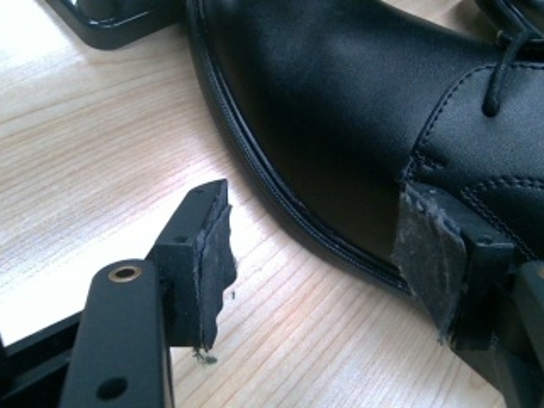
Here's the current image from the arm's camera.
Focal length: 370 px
The spot at 158,298 or the spot at 294,245, farther from camera?
Answer:
The spot at 294,245.
what is distance of the spot at 332,259 to the camera
Answer:
~0.164 m.
Give me the depth of the spot at 182,281.
Answer:
~0.076 m.
What distance separates the spot at 80,215 from the camera?
Answer:
~0.144 m.
If you measured from the camera, would the spot at 162,267 or the spot at 298,162 be closer?
Answer:
The spot at 162,267.
how far the spot at 158,298 from the spot at 298,162
Answer:
~0.094 m.
Distance between the spot at 294,245 and the spot at 332,259 please
Answer:
~0.018 m.
